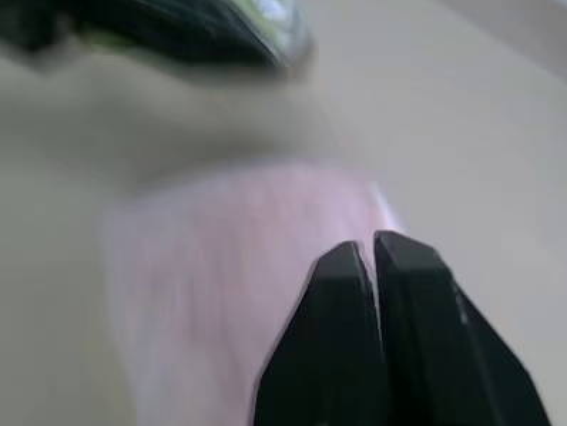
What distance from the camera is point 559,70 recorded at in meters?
0.482

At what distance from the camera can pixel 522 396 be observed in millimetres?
60

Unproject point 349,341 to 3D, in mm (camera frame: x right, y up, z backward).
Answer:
(8, -15, -67)

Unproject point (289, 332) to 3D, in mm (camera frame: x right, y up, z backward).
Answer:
(1, -15, -70)

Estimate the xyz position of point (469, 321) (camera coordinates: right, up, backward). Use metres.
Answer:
(0.023, -0.013, -0.067)

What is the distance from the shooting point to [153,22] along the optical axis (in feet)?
0.579

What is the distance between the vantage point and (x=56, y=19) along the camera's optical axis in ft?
0.626

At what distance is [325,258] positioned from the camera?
0.086 metres

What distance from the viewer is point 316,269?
8.1cm

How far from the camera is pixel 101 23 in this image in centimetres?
18.1

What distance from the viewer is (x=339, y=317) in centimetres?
7.0

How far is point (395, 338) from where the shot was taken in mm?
70
